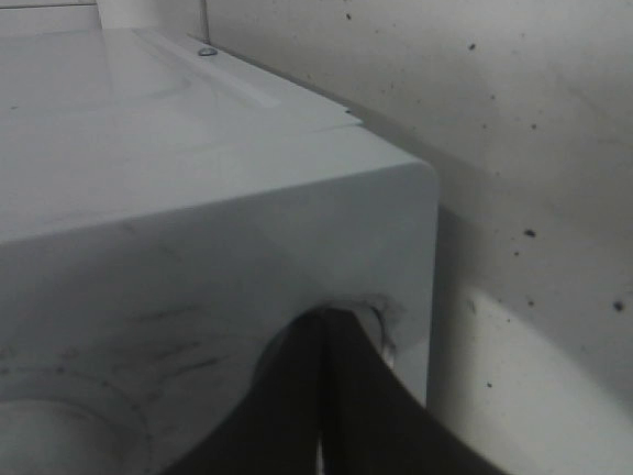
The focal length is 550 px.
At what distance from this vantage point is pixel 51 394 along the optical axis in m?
0.09

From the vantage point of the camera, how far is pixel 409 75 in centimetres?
16.1

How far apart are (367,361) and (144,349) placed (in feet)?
0.13

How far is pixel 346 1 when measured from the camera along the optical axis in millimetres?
188

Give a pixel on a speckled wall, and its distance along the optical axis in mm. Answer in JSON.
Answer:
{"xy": [537, 99], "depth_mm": 118}

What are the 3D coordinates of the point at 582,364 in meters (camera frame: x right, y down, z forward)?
(0.057, 0.027, 0.121)

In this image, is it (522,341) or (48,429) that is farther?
(522,341)

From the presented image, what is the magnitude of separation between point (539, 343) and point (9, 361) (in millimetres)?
111

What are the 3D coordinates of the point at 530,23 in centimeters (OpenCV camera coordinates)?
(4.6, -4.6, 11.6)

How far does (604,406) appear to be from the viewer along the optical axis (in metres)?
0.12

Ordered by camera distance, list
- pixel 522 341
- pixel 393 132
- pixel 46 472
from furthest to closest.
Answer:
pixel 393 132
pixel 522 341
pixel 46 472

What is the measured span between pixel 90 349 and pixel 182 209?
0.092ft

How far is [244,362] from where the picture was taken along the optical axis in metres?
0.11

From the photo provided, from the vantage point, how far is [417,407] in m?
0.08

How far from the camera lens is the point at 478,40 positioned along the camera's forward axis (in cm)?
13.1

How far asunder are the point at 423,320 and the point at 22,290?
0.08 m

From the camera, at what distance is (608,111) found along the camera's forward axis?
0.10 meters

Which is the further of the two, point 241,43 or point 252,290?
point 241,43
